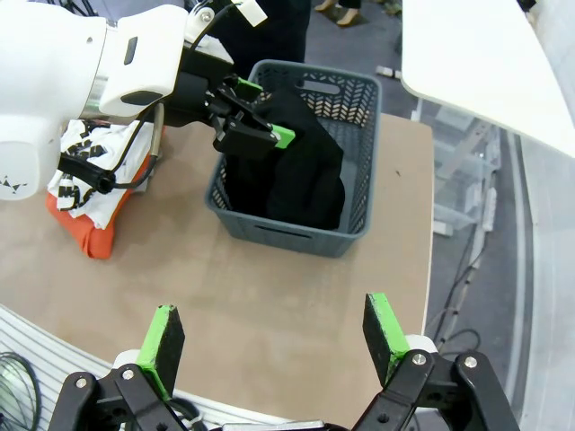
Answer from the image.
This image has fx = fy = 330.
The estimated depth of the point at (x=296, y=171) from the camera is 416 millimeters.
The camera sees the white side table at (x=503, y=63) at a depth of 765 millimeters.
Along the camera's viewing axis, the black garment at (x=307, y=180) is 427 millimeters out.
The photo places the point at (x=426, y=233) at a depth of 542 millimeters.
The direct distance between the grey basket at (x=292, y=235) and the white side table at (x=503, y=63) works out to 891 millimeters.
The estimated depth of the grey basket at (x=292, y=235) from the camera is 461 millimeters.
The point at (x=105, y=156) is at a depth of 482 millimeters.
The z-distance from the camera to the point at (x=367, y=144) is 529 millimeters.
